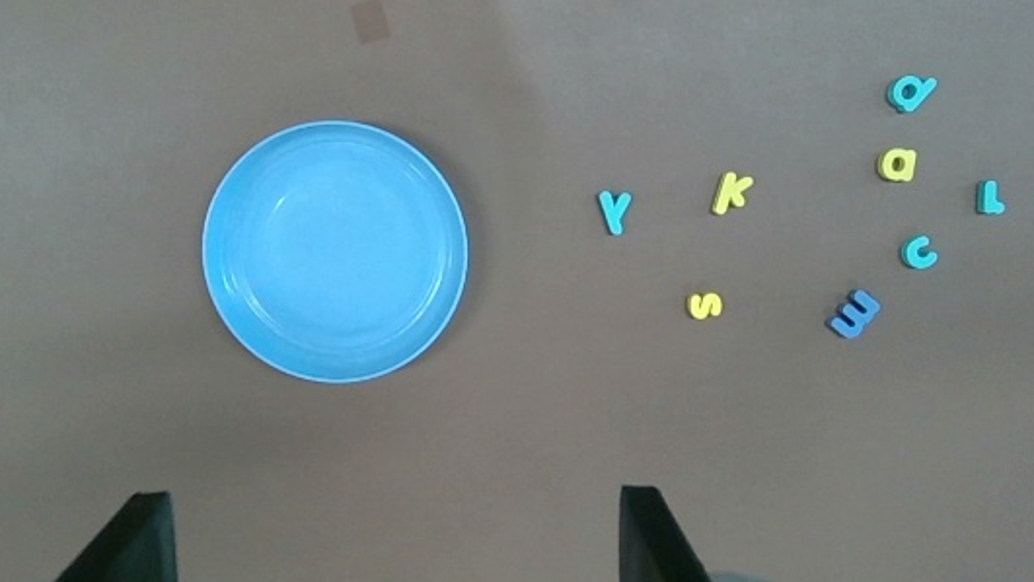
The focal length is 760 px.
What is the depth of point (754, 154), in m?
0.581
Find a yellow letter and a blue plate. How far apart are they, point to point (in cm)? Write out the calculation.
Yellow letter: pixel (898, 162), depth ~ 57.9 cm
Blue plate: pixel (335, 238), depth ~ 57.9 cm
Difference across the image ~ 43.8 cm
Depth difference = 57.9 - 57.9 = 0.0 cm
Distance = sqrt(difference across the image**2 + depth difference**2) = sqrt(43.8**2 + 0.0**2) = 43.8 cm
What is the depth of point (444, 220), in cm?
57.2
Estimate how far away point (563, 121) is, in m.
0.577
